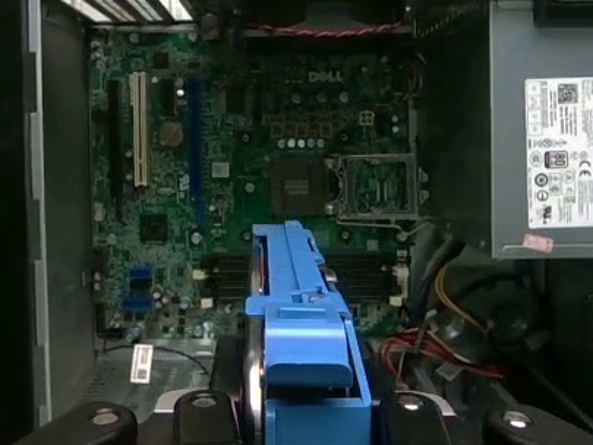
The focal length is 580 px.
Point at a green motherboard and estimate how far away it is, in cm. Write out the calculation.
Pixel: (220, 138)
Edge pixels: (94, 183), (416, 183)
Apparent size = 416 - 94 = 322 px
Physical size: about 24.2 cm
Depth = focal length * physical size / apparent size = 580 * 24.2 / 322 = 43.6 cm
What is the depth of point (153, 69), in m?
0.44
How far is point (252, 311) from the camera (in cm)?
14.7
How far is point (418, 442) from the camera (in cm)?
9.6
